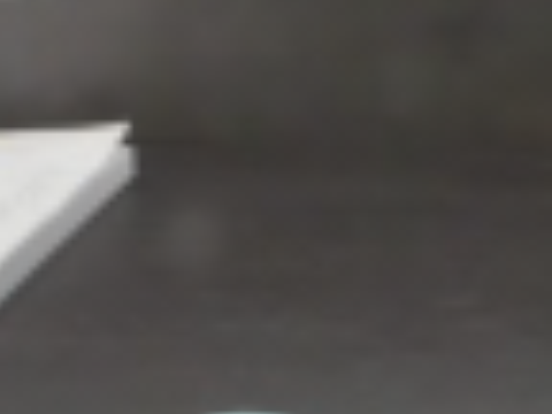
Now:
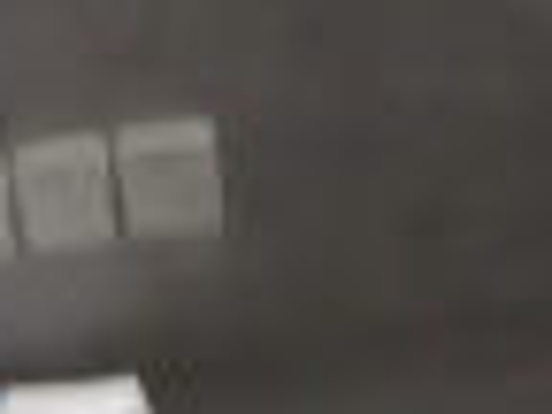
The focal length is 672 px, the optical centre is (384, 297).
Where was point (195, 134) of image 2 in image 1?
out of view
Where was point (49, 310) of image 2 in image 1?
[44, 56]
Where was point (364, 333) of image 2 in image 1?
[369, 133]
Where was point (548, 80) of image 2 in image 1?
out of view
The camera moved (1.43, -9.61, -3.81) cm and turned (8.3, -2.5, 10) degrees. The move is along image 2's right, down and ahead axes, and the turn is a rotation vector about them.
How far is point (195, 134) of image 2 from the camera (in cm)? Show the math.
In image 1: out of view, so can't triangulate
Depth ≈ 56.6 cm
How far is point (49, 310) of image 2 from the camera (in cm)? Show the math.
In image 1: (44, 56)
Lens distortion: too large to triangulate
Depth ≈ 58.7 cm
